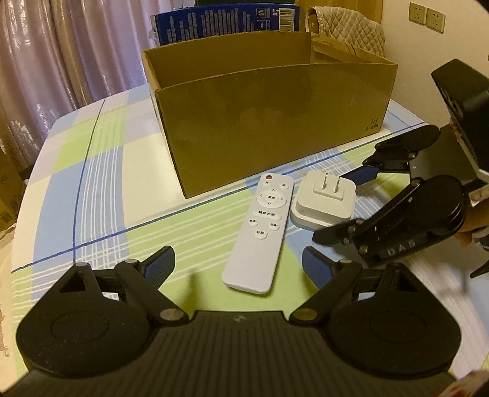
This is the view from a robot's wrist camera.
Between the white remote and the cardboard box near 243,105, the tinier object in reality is the white remote.
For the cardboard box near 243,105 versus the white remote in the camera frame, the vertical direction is up.
